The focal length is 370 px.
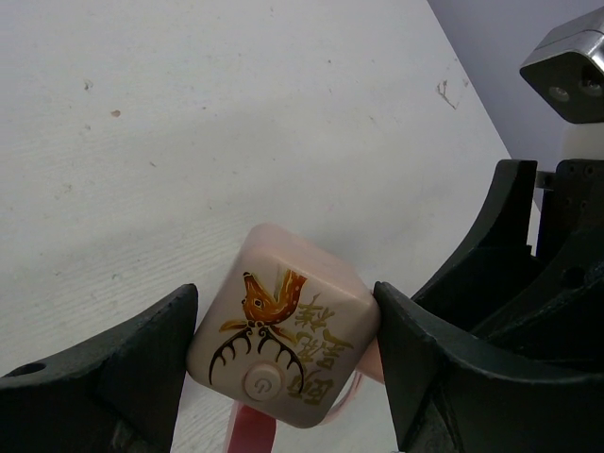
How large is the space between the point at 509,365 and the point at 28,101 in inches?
12.32

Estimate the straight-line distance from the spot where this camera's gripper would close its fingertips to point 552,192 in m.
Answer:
0.136

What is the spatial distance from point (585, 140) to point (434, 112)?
0.357 meters

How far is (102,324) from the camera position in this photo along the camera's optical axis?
0.766 ft

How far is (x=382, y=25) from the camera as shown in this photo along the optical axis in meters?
0.503

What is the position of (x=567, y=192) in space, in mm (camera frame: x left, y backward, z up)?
(-118, -166, 17)

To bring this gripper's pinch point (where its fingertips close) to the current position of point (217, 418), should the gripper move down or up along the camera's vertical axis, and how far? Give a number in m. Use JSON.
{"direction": "down", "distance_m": 0.106}

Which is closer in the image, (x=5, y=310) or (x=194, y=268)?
(x=5, y=310)

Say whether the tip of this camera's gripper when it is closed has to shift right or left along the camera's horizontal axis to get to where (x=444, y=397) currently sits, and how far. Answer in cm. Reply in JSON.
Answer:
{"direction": "right", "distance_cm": 3.8}

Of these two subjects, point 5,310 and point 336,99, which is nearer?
point 5,310

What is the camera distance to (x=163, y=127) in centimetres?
29.4

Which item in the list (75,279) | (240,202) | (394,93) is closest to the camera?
(75,279)

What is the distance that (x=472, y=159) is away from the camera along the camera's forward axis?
520 mm

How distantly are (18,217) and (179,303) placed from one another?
17.4 centimetres

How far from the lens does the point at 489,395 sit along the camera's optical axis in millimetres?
62

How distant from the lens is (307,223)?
339 millimetres

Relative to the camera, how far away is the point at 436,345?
0.086 m

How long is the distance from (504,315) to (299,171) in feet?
0.808

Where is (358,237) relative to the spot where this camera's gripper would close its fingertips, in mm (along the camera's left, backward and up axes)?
(-58, -218, 17)

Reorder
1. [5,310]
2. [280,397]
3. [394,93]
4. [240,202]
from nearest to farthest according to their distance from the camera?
[280,397]
[5,310]
[240,202]
[394,93]

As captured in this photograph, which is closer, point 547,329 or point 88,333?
point 547,329

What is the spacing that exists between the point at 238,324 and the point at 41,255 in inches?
7.05

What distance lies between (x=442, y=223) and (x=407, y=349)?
36.3 cm

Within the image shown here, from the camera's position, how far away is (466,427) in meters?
0.070

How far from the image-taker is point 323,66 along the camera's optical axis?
1.361ft

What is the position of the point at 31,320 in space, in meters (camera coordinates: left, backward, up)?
(0.164, -0.216, -0.054)

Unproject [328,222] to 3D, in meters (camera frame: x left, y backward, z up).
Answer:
(-0.020, -0.353, 0.007)
